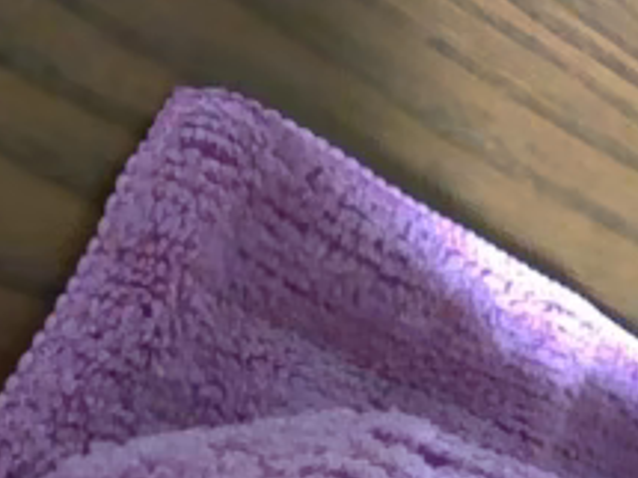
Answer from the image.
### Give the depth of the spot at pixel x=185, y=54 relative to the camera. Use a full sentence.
The range from the camera to the spot at pixel x=185, y=54 is 0.130 metres.

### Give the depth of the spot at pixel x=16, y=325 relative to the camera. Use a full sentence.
The range from the camera to the spot at pixel x=16, y=325 is 0.119 metres.

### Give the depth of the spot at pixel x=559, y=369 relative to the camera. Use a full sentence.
The range from the camera to the spot at pixel x=559, y=369 is 0.172 metres.

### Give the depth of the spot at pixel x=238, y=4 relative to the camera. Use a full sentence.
The range from the camera to the spot at pixel x=238, y=4 is 0.134 metres.

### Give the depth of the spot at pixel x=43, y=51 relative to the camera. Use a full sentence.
The range from the camera to the spot at pixel x=43, y=51 is 0.118 metres.

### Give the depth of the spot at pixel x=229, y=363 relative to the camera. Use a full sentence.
The range from the camera to the spot at pixel x=229, y=363 is 0.132 metres.

